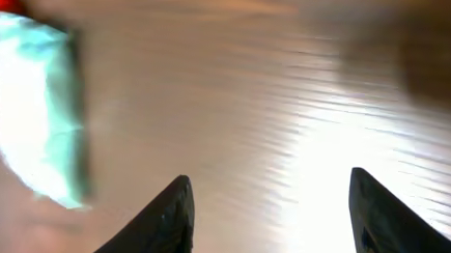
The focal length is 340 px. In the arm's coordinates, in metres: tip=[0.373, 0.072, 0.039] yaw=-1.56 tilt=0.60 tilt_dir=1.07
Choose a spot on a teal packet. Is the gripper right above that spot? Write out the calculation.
Teal packet: pixel (38, 111)
Where the gripper would land: (326, 147)
Error right in the picture ~ -0.178 m
Error up in the picture ~ -0.003 m
Picture right, in the arm's axes = (cos(yaw), sin(yaw)) = (cos(-1.56), sin(-1.56)) = (0.011, -1.000)
Picture up, in the arm's axes = (-sin(yaw), cos(yaw)) = (1.000, 0.011)
Move = error right * picture right + error up * picture up = -0.178 * (0.011, -1.000) + (-0.003) * (1.000, 0.011) = (-0.005, 0.178) m
Target = tip + move = (0.373, 0.072) + (-0.005, 0.178) = (0.368, 0.250) m
Length of the move = sqrt((-0.005)**2 + 0.178**2) = 0.178 m
Lined up (within 0.02 m)? 0.178 >= 0.02, so no
